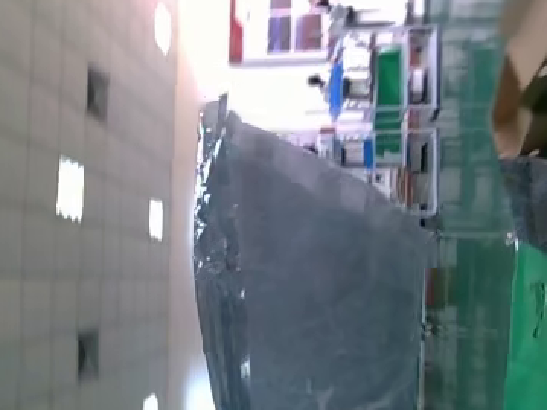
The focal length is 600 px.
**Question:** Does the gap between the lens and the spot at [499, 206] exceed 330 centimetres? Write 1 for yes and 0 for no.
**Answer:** 1

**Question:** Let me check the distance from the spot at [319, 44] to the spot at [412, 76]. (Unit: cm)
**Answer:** Around 155.3 centimetres

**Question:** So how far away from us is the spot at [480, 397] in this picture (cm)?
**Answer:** Around 478.9 centimetres

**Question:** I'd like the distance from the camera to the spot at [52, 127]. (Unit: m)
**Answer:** Around 5.381 metres

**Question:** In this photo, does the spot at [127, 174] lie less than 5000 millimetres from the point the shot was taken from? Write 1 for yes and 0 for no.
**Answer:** 0

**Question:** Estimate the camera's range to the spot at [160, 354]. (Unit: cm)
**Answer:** Around 805.4 centimetres

